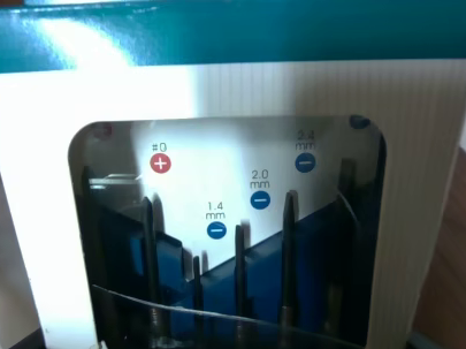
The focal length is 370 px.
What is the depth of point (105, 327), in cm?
7.2
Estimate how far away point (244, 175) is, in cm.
7.2
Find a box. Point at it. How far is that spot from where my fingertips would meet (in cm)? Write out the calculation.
Where the fingertips would meet: pixel (217, 343), depth: about 9.5 cm
Box: pixel (261, 300), depth: about 7.4 cm
Ahead = object depth - fingertip depth = 7.4 - 9.5 = -2.1 cm
Right of the fingertips: about 0.9 cm
Down from the fingertips: about -1.6 cm
Total distance = sqrt(ahead^2 + right^2 + down^2) = sqrt((-2.1)^2 + 0.9^2 + (-1.6)^2) = 2.8 cm
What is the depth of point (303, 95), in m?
0.056
